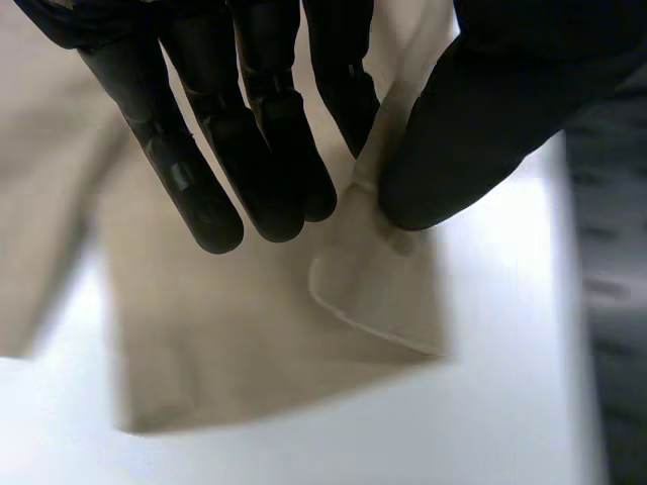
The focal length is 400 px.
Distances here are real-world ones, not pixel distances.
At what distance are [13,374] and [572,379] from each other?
1.166ft

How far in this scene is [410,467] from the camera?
0.215 metres

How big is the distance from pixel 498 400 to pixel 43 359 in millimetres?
295

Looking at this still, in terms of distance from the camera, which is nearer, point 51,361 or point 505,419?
point 505,419

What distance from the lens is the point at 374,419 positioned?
22.5 cm

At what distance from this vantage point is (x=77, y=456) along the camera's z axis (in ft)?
0.799

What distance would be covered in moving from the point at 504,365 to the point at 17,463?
0.304 metres

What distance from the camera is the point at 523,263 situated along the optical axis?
0.788ft

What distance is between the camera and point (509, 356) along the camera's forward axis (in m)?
0.226

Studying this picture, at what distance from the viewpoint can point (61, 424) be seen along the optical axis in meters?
0.254

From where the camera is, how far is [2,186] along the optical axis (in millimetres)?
306

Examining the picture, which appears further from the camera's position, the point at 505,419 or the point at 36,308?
the point at 36,308

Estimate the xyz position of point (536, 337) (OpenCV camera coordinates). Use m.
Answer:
(0.122, 0.053, 0.227)

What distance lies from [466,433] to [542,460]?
0.130ft

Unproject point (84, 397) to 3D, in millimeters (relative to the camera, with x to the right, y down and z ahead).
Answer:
(-158, 100, 260)

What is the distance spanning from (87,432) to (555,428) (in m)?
0.277

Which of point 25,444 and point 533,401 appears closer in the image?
point 533,401

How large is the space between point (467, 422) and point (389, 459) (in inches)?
1.87

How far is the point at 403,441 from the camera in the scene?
0.220 metres

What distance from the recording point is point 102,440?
0.802ft

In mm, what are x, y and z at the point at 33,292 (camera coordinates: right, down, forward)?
(-205, 33, 278)
